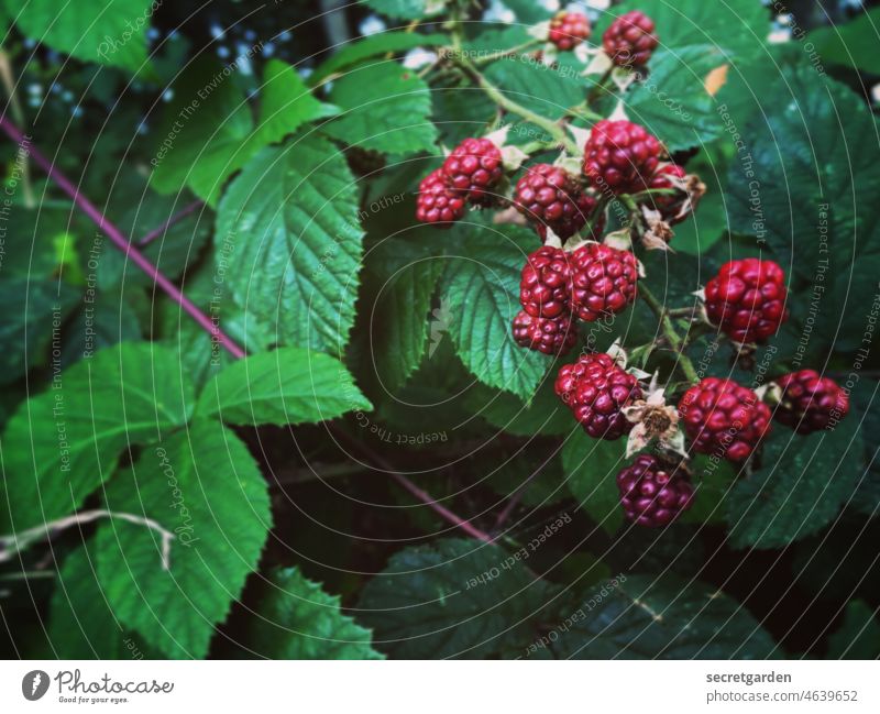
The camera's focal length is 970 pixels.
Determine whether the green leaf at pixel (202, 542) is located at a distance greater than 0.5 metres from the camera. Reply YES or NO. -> NO
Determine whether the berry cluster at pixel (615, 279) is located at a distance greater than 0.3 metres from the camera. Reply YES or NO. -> NO
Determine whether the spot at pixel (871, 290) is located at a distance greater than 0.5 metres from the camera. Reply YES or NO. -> NO
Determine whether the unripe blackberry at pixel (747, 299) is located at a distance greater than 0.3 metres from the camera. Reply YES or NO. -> NO
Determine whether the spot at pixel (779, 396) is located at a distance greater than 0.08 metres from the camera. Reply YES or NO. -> YES
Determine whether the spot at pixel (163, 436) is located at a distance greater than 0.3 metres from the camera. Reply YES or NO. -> NO
